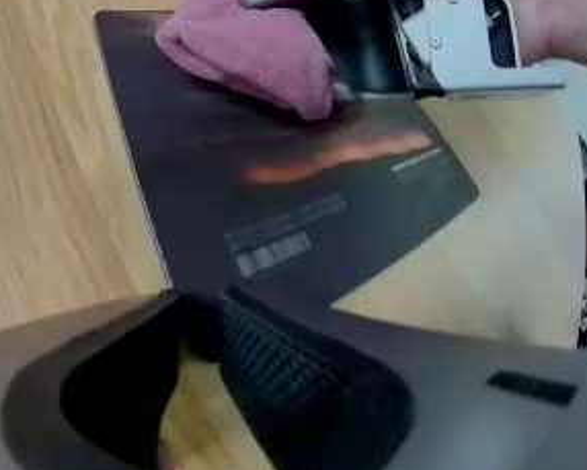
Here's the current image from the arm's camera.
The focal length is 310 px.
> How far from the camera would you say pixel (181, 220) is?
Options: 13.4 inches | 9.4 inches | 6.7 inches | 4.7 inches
4.7 inches
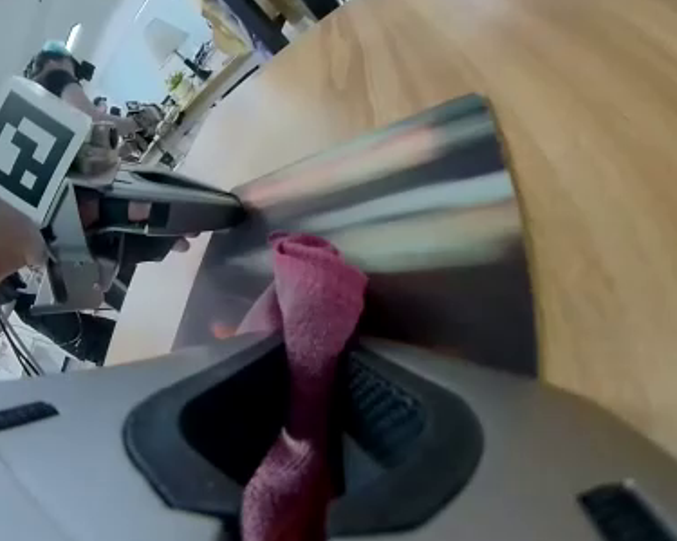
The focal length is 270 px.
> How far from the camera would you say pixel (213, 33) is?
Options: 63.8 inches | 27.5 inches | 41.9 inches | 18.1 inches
18.1 inches
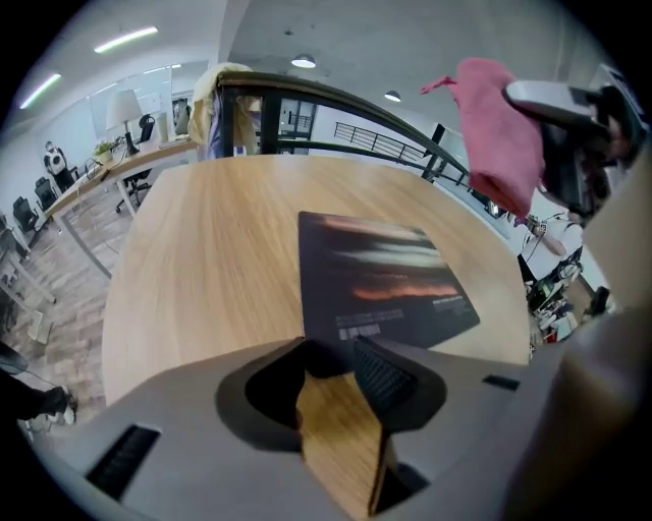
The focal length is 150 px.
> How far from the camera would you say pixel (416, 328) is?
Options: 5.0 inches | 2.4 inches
5.0 inches
